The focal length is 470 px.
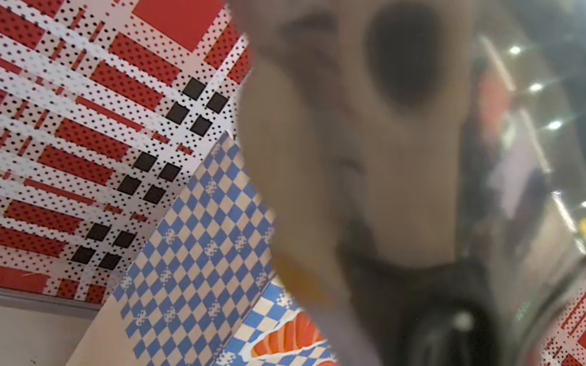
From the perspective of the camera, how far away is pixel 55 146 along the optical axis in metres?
0.598

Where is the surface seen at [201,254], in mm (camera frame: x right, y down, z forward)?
(-69, 57, 428)

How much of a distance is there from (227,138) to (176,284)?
12.2 cm

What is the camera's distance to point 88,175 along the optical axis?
627 millimetres

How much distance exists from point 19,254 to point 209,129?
0.793 ft

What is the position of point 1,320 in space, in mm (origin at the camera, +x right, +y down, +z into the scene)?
(-269, 130, 558)

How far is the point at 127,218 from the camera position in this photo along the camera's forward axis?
671 millimetres

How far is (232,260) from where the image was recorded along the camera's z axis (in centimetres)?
40.0

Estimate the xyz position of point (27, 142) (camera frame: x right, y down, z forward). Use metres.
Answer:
(-0.251, -0.033, 0.587)

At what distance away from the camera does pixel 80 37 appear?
556 mm

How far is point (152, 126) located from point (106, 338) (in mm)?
241

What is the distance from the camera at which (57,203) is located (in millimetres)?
630

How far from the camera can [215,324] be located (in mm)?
389

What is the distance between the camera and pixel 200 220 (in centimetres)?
44.2

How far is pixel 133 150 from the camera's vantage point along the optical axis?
63.2cm

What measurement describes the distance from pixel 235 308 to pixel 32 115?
31.8cm
